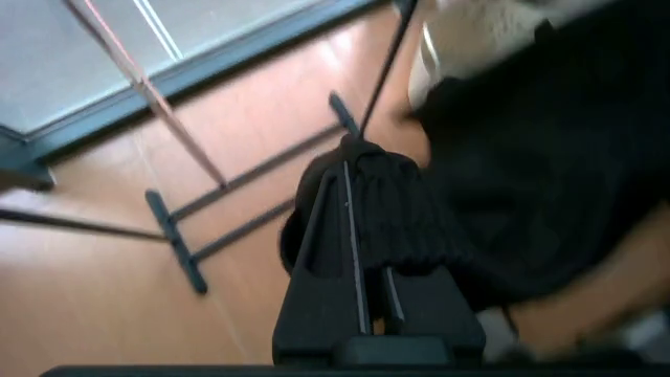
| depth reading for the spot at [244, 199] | 4.1 feet |
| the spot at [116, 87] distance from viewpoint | 4.1 feet |
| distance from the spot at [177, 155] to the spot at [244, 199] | 1.0 feet |
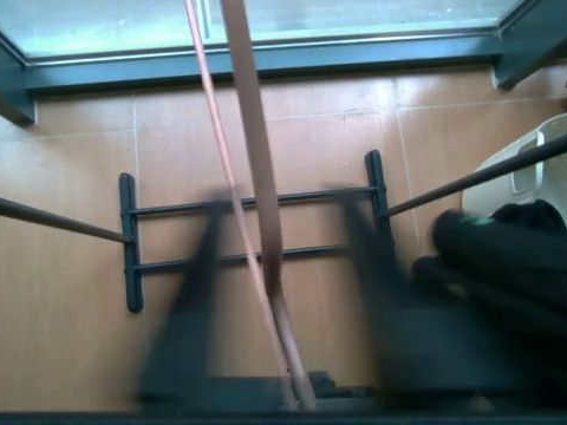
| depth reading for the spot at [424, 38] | 4.2 feet |
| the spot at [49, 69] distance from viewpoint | 3.7 feet |
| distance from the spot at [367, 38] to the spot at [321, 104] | 0.8 feet |
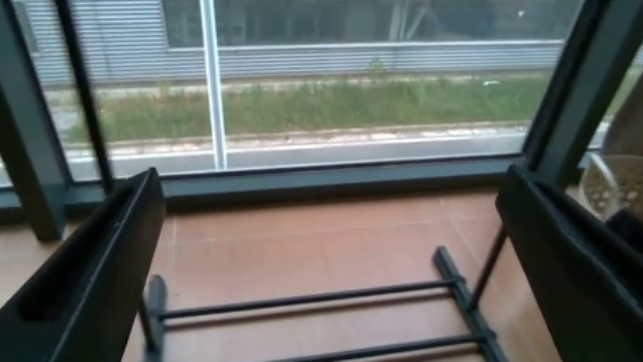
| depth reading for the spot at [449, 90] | 4.3 feet |
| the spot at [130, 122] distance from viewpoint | 3.8 feet |
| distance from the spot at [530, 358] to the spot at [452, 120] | 2.3 feet |
